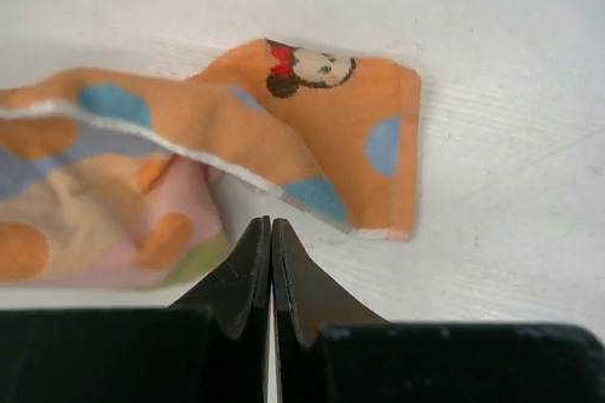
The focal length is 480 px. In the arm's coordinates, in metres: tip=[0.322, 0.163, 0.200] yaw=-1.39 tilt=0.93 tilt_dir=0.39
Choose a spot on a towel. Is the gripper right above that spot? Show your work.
Towel: pixel (68, 179)
Spot straight below the gripper: (342, 206)
Error right in the picture ≈ -0.158 m
Error up in the picture ≈ 0.018 m
Picture right, in the arm's axes = (cos(yaw), sin(yaw)) = (cos(-1.39), sin(-1.39)) = (0.180, -0.984)
Picture up, in the arm's axes = (-sin(yaw), cos(yaw)) = (0.984, 0.180)
Move = error right × picture right + error up × picture up = -0.158 × (0.180, -0.984) + 0.018 × (0.984, 0.180) = (-0.011, 0.159) m
Goal = tip + move = (0.322, 0.163) + (-0.011, 0.159) = (0.311, 0.322) m
Length of the move = √((-0.011)² + 0.159²) = 0.159 m
Lined up (within 0.02 m)? 0.159 ≥ 0.02, so no
